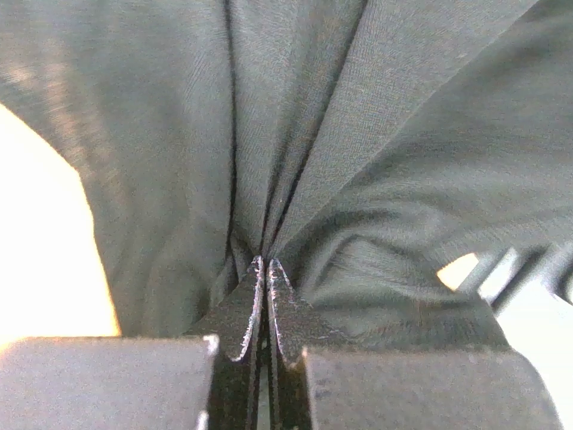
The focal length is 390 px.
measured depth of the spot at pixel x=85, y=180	17.3 cm
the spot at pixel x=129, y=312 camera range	18.6 cm
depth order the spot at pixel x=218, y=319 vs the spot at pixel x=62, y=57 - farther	the spot at pixel x=62, y=57
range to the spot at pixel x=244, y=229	16.3 cm
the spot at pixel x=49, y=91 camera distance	16.0 cm
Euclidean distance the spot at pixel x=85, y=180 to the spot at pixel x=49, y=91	4.0 cm
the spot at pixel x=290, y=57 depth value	14.5 cm
